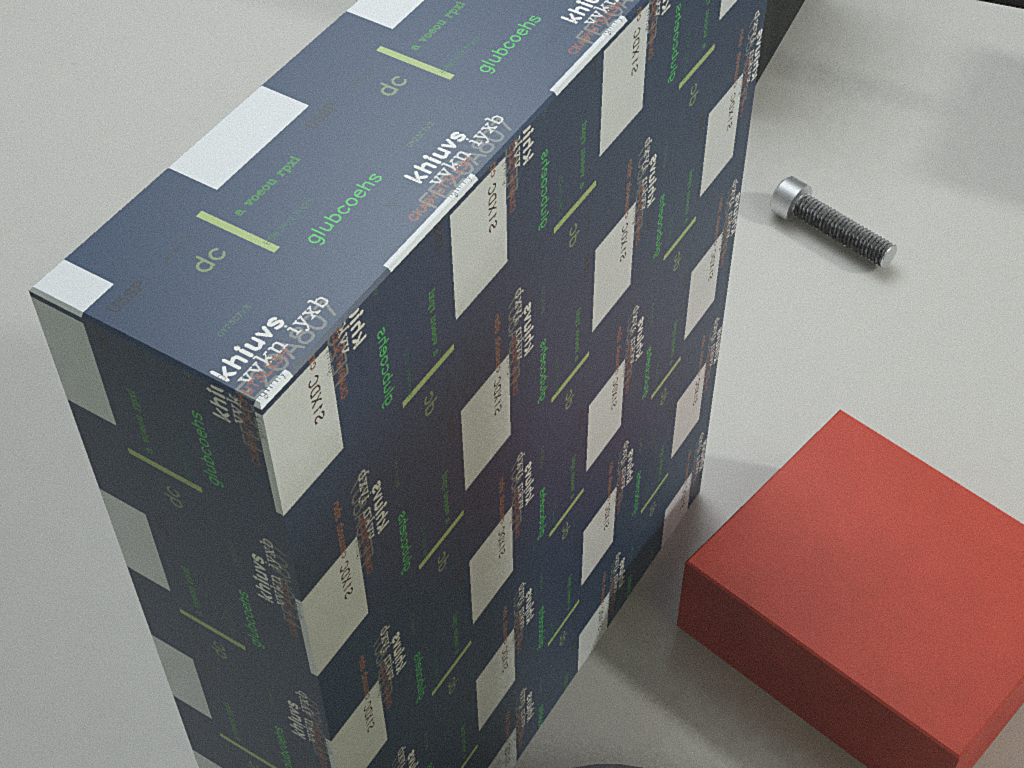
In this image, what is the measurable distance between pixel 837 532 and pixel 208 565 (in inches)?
10.70

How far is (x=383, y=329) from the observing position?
31.1 cm

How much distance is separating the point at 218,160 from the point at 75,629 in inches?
11.92

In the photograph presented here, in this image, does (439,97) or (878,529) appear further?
(878,529)

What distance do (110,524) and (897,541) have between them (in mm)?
297

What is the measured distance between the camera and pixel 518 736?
52.6 centimetres

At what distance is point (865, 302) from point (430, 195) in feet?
1.310

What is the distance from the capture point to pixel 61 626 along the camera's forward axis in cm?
57.6

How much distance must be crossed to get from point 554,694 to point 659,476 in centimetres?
8.5

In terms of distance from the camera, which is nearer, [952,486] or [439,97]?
[439,97]

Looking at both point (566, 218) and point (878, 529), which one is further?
point (878, 529)

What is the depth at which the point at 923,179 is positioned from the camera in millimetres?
728

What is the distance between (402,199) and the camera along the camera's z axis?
1.037 ft

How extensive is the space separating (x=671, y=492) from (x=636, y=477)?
0.054m

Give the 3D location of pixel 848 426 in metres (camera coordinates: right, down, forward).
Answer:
(0.125, 0.016, 0.578)

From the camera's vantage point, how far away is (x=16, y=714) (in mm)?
552

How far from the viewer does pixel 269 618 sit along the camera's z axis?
1.138 ft

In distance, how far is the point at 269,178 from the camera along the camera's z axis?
0.320 m

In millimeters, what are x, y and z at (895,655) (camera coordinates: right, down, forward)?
(127, 90, 515)

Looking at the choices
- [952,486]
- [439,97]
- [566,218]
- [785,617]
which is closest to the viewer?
[439,97]

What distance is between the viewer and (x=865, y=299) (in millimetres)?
679

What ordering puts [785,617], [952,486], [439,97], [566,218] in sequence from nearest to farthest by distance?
[439,97]
[566,218]
[785,617]
[952,486]

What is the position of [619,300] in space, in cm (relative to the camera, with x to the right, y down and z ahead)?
(3.0, -2.3, 43.1)
